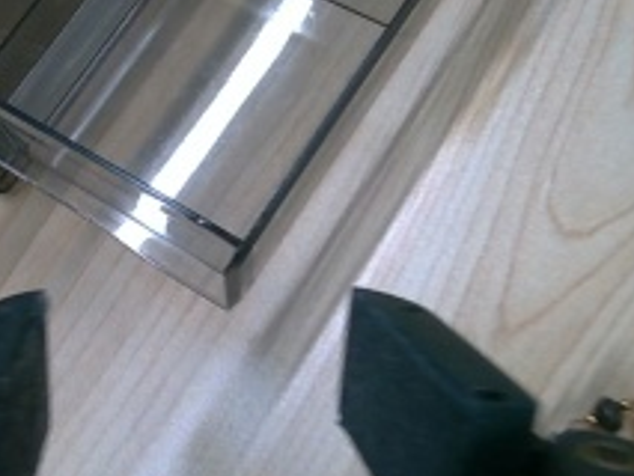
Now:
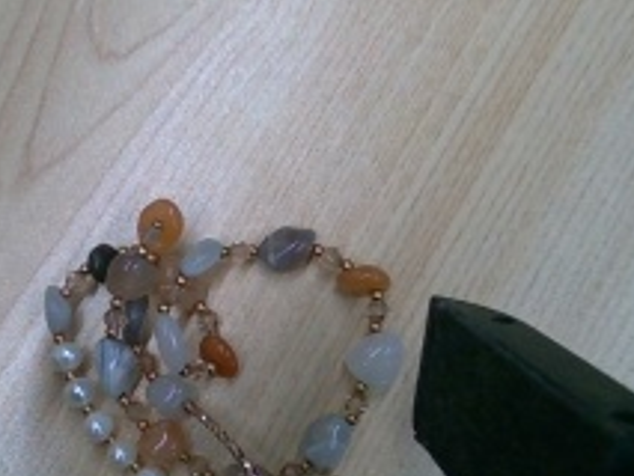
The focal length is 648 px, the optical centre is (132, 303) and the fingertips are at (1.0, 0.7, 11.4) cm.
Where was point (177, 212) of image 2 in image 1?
out of view
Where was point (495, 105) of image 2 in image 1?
out of view
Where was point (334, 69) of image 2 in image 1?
out of view
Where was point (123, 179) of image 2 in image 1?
[603, 338]
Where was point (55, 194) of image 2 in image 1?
[534, 348]
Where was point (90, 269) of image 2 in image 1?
[600, 419]
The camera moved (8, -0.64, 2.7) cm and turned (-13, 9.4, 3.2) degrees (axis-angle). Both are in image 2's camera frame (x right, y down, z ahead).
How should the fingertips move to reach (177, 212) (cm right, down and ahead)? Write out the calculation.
Same point in image 1: out of view, so can't triangulate
Depth by eye: about 11.9 cm
Right of the camera = (x - centre x) * depth / focal length = (177 - 132) * 11.9 / 648 = 0.8 cm
Down from the camera = (y - centre y) * depth / focal length = (212 - 303) * 11.9 / 648 = -1.7 cm
Offset = (right, down, depth) - fingertips = (0.8, -1.7, 11.9) - (1.0, 0.7, 11.4) = (-0.2, -2.4, 0.5) cm
Would closing now pinch that exact spot? no
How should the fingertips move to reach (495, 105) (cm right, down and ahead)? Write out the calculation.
Same point in image 1: out of view, so can't triangulate
Depth by eye: about 11.9 cm
Right of the camera = (x - centre x) * depth / focal length = (495 - 132) * 11.9 / 648 = 6.7 cm
Down from the camera = (y - centre y) * depth / focal length = (105 - 303) * 11.9 / 648 = -3.6 cm
Offset = (right, down, depth) - fingertips = (6.7, -3.6, 11.9) - (1.0, 0.7, 11.4) = (5.7, -4.3, 0.5) cm
Would closing now pinch that exact spot? no
